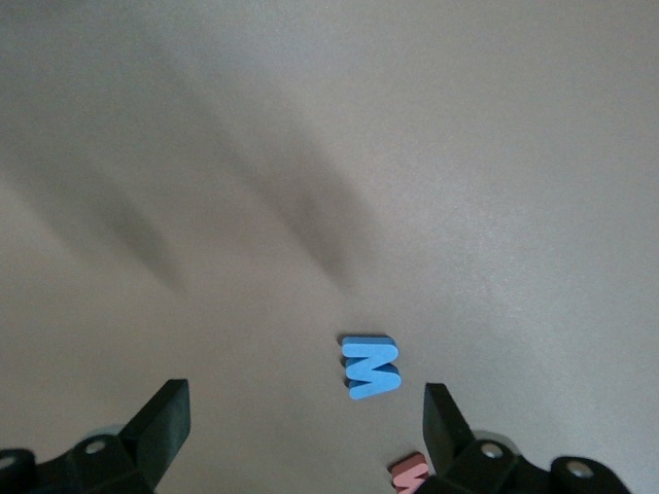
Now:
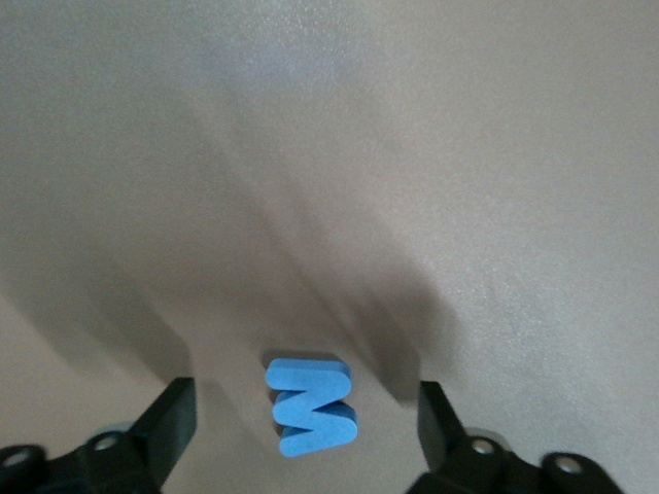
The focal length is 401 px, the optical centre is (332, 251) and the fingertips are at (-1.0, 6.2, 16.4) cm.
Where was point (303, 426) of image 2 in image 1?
[365, 379]
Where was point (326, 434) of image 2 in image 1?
[381, 384]
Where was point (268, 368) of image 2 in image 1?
[342, 344]
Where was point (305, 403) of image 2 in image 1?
[367, 365]
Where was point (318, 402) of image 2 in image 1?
[376, 364]
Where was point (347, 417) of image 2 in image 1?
[394, 373]
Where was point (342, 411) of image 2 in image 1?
[391, 369]
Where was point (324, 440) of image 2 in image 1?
[379, 388]
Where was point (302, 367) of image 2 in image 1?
[364, 342]
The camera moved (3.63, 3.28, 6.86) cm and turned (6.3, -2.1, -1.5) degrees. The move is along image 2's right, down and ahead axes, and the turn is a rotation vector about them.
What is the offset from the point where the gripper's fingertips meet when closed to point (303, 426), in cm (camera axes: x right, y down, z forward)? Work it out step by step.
Match in image 1: (365, 379)
Lens distortion: small
With the camera's turn undone = (365, 379) rotated by (-6.3, 2.1, 1.5) degrees = (377, 431)
Parallax in x = 377 - 303 = 74 px
Pixels from centre = 377 - 332 = 45 px
Depth = (focal length * move right - pixels from centre * move ahead) / parallax = (401 * 3.63 - 45 * 6.86) / 74 = (1455.63 - 308.7) / 74 = 1146.93 / 74 = 15.5 cm
Right of the camera = (x - centre x) * depth / focal length = (303 - 332) * 15.5 / 401 = -1.1 cm
Down from the camera = (y - centre y) * depth / focal length = (426 - 251) * 15.5 / 401 = 6.8 cm
From the fingertips = (right, down, depth) - fingertips = (-1.1, 6.8, 15.5) - (-1.0, 6.2, 16.4) = (-0.1, 0.6, -0.9) cm
Would closing now pinch that exact spot? yes
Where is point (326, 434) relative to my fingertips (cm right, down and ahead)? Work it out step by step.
Match in image 1: (381, 384)
Lens distortion: small
With the camera's turn undone = (381, 384) rotated by (-6.3, 2.1, 1.5) degrees = (394, 437)
Parallax in x = 394 - 326 = 68 px
Pixels from centre = 394 - 332 = 62 px
Depth = (focal length * move right - pixels from centre * move ahead) / parallax = (401 * 3.63 - 62 * 6.86) / 68 = (1455.63 - 425.32) / 68 = 1030.31 / 68 = 15.2 cm
Right of the camera = (x - centre x) * depth / focal length = (326 - 332) * 15.2 / 401 = -0.2 cm
Down from the camera = (y - centre y) * depth / focal length = (434 - 251) * 15.2 / 401 = 6.9 cm
From the fingertips = (right, down, depth) - fingertips = (-0.2, 6.9, 15.2) - (-1.0, 6.2, 16.4) = (0.8, 0.7, -1.2) cm
Would closing now pinch that exact spot? yes
